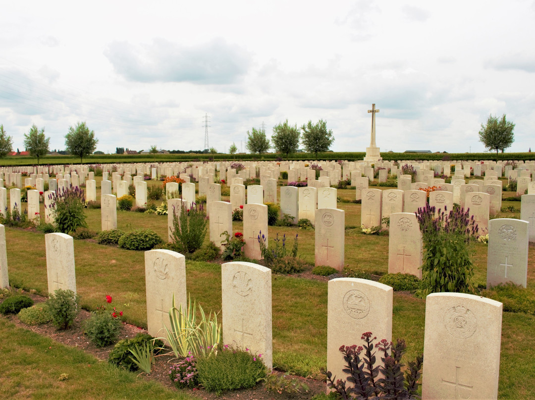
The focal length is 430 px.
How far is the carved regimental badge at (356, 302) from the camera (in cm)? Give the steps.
Opposite edges: (356, 289), (356, 319)
True size ≈ 27.7 cm
Size in pixels = 319 − 289 = 30 px
Depth = focal length × true size / size in pixels = 430 × 27.7 / 30 = 397.0 cm
